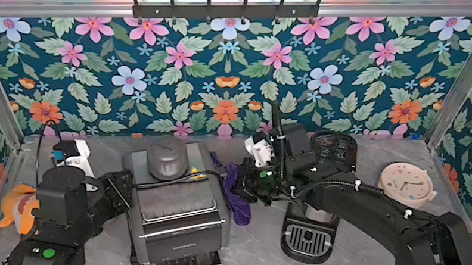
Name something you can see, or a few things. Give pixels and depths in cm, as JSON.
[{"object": "black hook rail", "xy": [210, 12], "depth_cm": 93.3}]
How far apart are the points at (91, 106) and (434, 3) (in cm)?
86.0
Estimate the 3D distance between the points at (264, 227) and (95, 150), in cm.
51.3
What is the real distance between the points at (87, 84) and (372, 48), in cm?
71.2
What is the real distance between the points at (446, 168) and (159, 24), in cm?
86.7
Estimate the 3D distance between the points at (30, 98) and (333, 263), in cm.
87.5
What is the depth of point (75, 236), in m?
0.59
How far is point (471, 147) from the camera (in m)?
1.11
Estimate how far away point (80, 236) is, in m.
0.63
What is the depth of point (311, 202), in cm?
71.6
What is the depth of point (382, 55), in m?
1.07
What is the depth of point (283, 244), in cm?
100.0
